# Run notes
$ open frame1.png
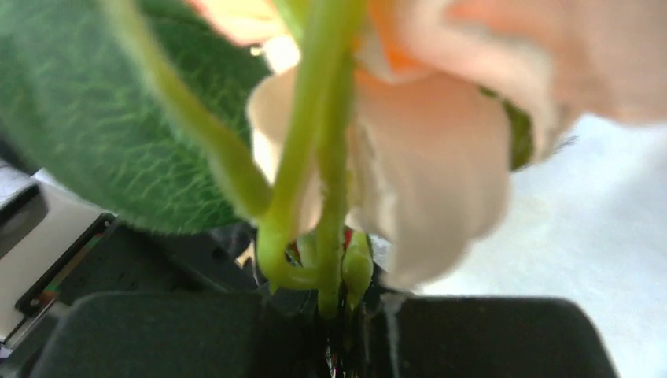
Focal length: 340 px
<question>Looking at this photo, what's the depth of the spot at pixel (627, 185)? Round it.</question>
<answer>28 cm</answer>
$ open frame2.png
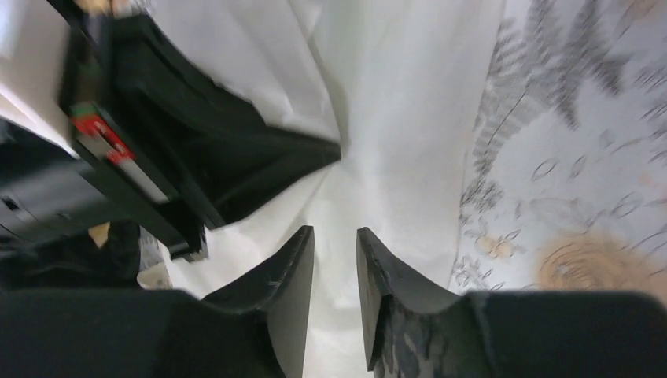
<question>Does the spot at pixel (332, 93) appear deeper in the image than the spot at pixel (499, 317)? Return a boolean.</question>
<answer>true</answer>
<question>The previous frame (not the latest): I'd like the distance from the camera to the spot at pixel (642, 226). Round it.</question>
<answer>27 cm</answer>
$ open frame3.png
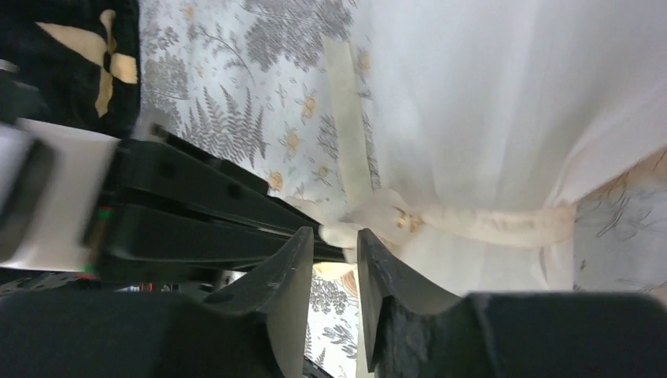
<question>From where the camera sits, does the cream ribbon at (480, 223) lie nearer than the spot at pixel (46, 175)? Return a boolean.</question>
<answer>false</answer>
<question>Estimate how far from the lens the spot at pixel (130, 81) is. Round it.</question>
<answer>45 cm</answer>
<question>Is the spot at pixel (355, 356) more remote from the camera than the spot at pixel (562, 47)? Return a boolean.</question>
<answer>true</answer>
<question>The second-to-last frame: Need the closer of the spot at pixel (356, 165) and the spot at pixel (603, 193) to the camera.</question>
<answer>the spot at pixel (603, 193)</answer>
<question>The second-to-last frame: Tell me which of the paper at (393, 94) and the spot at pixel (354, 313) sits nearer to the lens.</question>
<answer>the paper at (393, 94)</answer>
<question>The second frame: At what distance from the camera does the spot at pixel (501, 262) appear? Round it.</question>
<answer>18 cm</answer>
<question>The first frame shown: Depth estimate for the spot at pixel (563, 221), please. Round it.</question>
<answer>32 cm</answer>
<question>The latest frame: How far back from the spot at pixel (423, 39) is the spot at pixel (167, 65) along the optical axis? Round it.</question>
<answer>24 cm</answer>
